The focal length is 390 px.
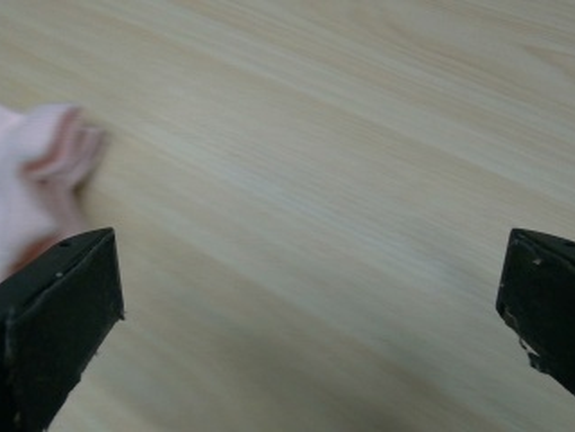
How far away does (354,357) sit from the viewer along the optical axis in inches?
4.88

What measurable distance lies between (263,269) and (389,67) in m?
0.107

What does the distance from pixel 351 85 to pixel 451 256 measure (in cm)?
8.4

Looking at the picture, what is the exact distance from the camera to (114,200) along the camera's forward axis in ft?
0.494

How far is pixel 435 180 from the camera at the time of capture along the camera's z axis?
0.150 meters

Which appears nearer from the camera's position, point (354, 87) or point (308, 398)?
point (308, 398)

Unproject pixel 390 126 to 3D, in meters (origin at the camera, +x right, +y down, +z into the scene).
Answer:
(0.042, -0.036, 0.161)

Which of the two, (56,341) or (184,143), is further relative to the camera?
(184,143)

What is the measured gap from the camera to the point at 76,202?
0.151 m

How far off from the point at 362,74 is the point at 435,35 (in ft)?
0.139

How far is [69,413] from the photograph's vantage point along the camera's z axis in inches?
4.68

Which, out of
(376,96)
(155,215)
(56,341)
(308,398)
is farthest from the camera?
(376,96)

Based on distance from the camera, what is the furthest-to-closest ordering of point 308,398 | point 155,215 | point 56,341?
1. point 155,215
2. point 308,398
3. point 56,341

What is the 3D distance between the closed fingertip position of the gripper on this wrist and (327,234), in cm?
3.0

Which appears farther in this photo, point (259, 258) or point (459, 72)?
point (459, 72)

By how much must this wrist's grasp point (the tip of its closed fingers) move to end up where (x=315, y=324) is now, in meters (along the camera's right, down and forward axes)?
(0.004, 0.029, 0.016)

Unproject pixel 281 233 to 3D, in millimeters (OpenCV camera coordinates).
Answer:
(-2, 6, 143)

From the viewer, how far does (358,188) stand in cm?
14.9

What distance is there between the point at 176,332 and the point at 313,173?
76mm

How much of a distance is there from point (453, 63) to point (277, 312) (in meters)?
0.133

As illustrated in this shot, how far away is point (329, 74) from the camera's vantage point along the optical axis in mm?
174

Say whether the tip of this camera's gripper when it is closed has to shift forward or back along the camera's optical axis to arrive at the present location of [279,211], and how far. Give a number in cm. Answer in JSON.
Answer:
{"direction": "forward", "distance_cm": 3.4}

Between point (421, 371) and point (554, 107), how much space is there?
12.1 centimetres

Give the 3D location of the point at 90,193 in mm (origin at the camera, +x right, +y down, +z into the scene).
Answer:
(-78, -9, 153)

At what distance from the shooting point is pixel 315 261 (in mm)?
138

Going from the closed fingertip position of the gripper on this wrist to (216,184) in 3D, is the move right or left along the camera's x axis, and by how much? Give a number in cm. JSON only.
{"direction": "left", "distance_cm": 3.3}

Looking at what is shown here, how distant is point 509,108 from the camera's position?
162 millimetres
